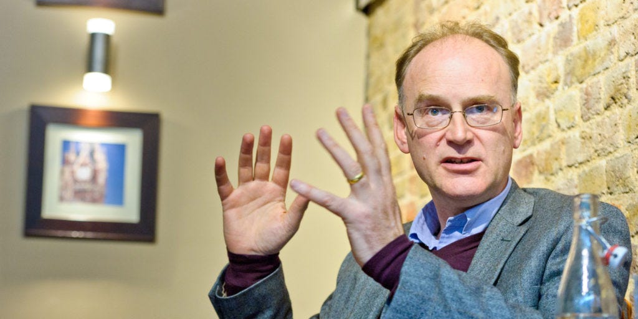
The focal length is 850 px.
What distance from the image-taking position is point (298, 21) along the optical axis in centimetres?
458

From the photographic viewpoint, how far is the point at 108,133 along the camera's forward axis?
4.26 m

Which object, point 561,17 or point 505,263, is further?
point 561,17

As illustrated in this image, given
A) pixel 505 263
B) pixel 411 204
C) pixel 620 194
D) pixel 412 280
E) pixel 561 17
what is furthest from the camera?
pixel 411 204

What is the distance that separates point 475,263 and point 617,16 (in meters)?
1.00

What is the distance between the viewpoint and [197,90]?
441 cm

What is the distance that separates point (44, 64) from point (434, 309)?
334cm

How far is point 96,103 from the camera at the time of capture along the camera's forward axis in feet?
14.1

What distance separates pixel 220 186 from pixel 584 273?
3.37 feet

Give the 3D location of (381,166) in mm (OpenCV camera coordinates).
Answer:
(105, 11, 1429)

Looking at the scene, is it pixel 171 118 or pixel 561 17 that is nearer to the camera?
pixel 561 17

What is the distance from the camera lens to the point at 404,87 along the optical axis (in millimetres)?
2252

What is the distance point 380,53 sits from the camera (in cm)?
445

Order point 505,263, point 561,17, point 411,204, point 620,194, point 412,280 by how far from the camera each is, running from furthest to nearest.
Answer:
point 411,204
point 561,17
point 620,194
point 505,263
point 412,280

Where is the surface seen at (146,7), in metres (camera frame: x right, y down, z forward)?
(-0.89, -0.79, 4.41)

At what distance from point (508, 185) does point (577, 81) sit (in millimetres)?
721

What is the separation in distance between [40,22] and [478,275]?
3193mm

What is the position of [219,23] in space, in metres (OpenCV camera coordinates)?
(-0.53, -0.72, 4.51)

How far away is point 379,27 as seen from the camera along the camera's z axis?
4500 mm

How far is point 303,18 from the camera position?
4.59 metres

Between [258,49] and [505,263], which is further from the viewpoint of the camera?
[258,49]

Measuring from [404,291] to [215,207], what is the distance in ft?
9.77

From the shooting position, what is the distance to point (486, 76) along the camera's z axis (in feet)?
6.80
